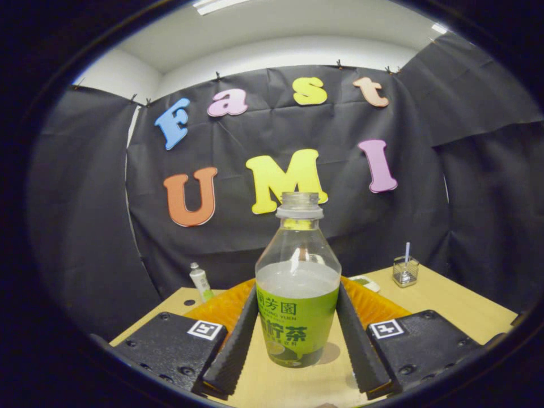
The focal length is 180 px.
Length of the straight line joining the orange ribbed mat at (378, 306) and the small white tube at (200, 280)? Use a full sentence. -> The distance from the orange ribbed mat at (378, 306) to the small white tube at (200, 280) is 642 mm.
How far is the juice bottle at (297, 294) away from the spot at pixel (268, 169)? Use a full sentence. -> The estimated distance from the spot at pixel (268, 169) to the juice bottle at (297, 294) is 770 mm.
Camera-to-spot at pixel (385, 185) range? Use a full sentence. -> The z-distance from the camera to the spot at pixel (385, 185) is 748 mm.
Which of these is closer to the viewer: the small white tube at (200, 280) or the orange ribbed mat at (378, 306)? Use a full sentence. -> Of the orange ribbed mat at (378, 306) and the small white tube at (200, 280), the one nearer the lens is the orange ribbed mat.
